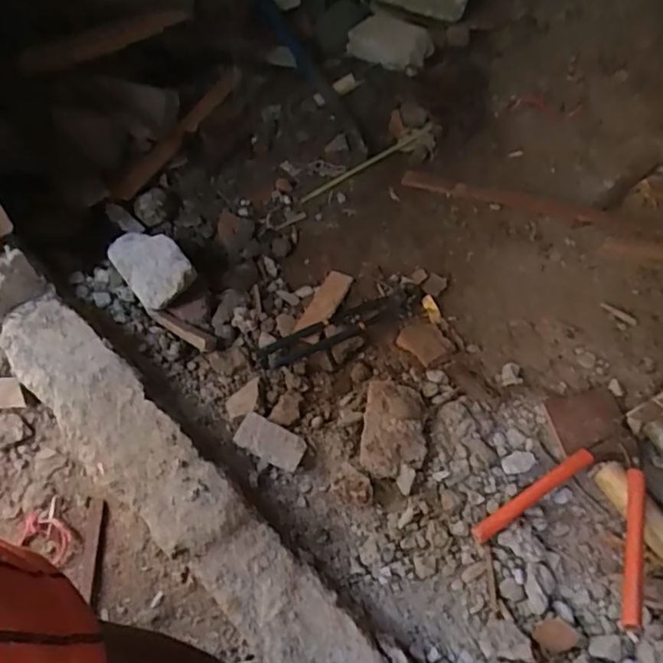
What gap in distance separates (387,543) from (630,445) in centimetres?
27.5

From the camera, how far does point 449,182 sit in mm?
897

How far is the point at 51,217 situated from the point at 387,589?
68.6 centimetres

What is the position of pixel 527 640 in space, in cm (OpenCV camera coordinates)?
(17.5, 27.5, 54.1)

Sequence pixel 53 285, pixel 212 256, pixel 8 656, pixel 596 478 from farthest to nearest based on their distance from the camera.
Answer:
pixel 212 256, pixel 53 285, pixel 596 478, pixel 8 656

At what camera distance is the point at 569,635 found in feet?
1.807

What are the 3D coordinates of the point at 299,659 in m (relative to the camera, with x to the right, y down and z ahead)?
(-0.027, 0.278, 0.515)

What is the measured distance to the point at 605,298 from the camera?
2.578 feet

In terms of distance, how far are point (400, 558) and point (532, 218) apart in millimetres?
511

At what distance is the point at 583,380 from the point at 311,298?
1.136 feet

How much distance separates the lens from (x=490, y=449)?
664 millimetres

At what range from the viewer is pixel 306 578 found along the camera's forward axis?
1.830 ft

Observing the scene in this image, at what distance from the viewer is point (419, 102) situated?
3.215 ft

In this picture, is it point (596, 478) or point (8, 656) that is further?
point (596, 478)

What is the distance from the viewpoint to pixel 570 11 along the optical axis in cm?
114.3

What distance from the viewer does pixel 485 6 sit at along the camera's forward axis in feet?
3.820

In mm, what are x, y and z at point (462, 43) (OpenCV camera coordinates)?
(239, -529, 1115)

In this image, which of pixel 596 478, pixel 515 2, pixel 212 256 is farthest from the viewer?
pixel 515 2

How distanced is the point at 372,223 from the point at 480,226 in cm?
15.3

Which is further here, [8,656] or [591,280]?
[591,280]

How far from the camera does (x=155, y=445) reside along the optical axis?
2.001ft

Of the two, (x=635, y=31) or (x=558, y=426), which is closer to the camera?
(x=558, y=426)

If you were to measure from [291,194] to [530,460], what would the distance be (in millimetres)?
498
